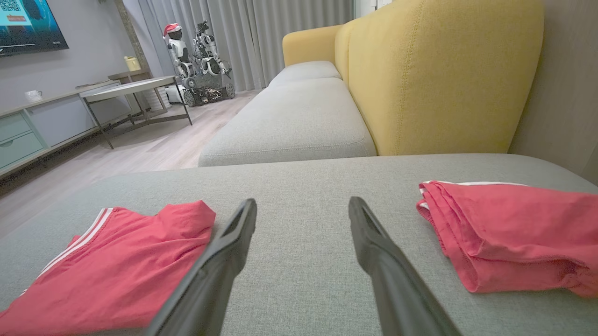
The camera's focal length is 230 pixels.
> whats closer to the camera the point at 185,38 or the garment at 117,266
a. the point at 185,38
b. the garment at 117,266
b.
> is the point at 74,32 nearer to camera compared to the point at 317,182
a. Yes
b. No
b.
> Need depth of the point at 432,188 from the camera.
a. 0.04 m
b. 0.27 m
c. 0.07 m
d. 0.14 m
b.
